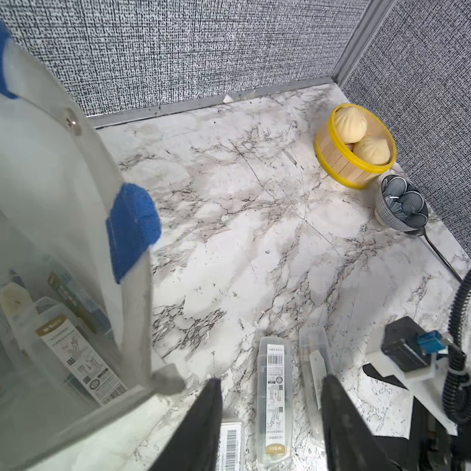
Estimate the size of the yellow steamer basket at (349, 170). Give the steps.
Actual size: about 14.1 cm
Opposite edges: (327, 120), (380, 173)
Apparent size = sqrt((380 - 327)^2 + (173 - 120)^2) = 75 px
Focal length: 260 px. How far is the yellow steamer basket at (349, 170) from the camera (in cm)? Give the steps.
Distance from the camera = focal length * actual size / apparent size = 260 * 14.1 / 75 = 48.9 cm
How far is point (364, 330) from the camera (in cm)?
42.7
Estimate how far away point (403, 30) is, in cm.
60.6
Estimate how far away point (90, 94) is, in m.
0.394
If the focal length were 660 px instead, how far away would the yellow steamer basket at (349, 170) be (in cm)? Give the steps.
Distance from the camera = focal length * actual size / apparent size = 660 * 14.1 / 75 = 124.1 cm
